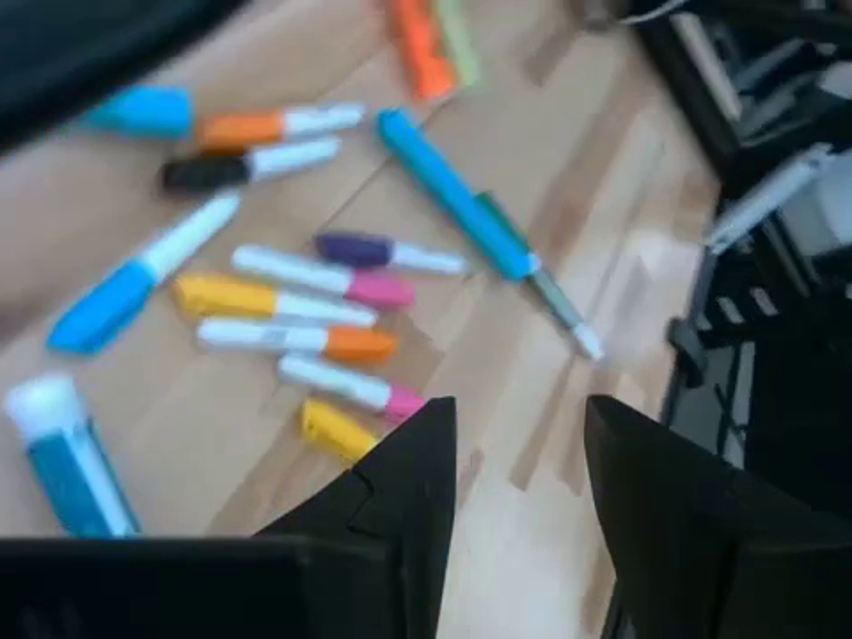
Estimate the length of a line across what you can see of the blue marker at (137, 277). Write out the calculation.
Actual size ~ 8.2 cm
Endpoints: (64, 351), (221, 194)
Apparent size = sqrt((221 - 64)**2 + (351 - 194)**2) = 222 px
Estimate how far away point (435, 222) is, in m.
0.32
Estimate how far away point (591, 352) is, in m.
0.39
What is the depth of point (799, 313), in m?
0.71
